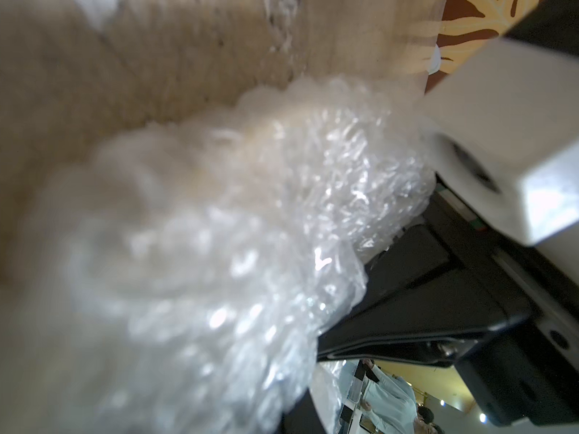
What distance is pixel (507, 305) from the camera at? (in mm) 90 mm.
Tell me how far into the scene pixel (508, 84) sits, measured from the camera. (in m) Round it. 0.05 m.
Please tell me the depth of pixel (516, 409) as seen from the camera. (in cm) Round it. 11 cm.
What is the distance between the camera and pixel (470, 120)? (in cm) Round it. 6 cm.
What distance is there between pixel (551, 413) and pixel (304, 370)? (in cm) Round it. 10 cm.
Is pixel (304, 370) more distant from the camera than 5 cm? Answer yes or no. Yes.
